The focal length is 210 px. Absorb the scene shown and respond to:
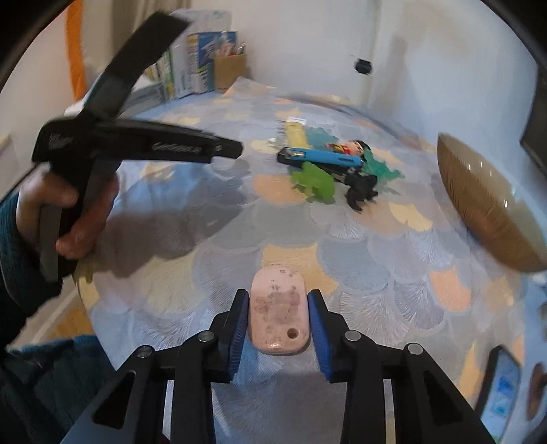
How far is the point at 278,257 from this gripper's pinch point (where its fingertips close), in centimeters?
3.3

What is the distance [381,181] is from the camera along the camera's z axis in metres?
0.229

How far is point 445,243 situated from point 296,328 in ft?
0.619

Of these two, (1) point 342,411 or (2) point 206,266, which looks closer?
(1) point 342,411

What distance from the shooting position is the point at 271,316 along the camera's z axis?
110 millimetres

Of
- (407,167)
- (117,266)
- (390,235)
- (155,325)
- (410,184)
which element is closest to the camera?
(155,325)

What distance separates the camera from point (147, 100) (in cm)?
40.9

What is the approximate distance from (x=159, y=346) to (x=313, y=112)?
1.316ft

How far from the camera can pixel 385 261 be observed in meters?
0.155

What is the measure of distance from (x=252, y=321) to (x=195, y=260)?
0.064 m

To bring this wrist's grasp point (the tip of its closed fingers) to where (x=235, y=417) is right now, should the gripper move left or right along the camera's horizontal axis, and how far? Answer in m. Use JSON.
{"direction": "left", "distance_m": 0.023}

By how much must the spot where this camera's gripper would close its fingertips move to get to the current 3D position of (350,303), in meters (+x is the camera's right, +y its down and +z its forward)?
(0.049, 0.006, 0.002)

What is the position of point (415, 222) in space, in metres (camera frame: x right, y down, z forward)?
(0.149, -0.019, 0.188)

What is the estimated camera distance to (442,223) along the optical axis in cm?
19.2

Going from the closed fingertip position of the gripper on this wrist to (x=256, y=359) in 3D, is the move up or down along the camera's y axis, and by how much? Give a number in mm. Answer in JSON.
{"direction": "down", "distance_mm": 31}

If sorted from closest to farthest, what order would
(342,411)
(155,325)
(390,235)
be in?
(342,411) → (155,325) → (390,235)

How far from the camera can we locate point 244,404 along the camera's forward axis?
8.9cm

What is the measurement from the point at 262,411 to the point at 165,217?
0.547 ft

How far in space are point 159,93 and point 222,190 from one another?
518mm

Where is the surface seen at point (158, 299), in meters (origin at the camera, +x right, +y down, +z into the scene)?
(-0.079, 0.040, 0.123)

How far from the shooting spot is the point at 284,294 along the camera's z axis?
0.116 meters

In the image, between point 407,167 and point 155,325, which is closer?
point 155,325

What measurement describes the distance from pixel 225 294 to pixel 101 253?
12.2 centimetres

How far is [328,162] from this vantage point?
197 mm

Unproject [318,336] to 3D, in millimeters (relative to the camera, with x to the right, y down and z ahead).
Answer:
(19, 43, 85)

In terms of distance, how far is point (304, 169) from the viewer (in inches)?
7.72

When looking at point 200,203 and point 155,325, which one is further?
point 200,203
